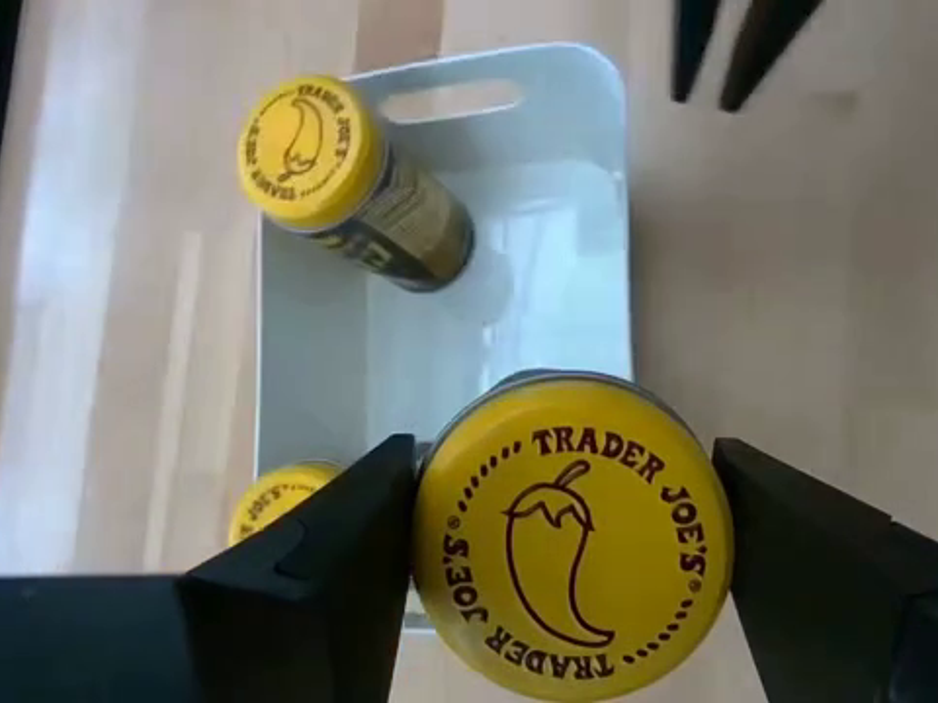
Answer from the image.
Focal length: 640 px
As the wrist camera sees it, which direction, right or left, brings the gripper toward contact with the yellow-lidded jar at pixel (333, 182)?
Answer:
Left.
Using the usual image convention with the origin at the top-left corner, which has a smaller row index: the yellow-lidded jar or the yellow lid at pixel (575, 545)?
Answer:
The yellow-lidded jar.
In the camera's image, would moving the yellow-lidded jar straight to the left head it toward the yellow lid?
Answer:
No.
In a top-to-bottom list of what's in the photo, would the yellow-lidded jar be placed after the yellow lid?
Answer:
No.
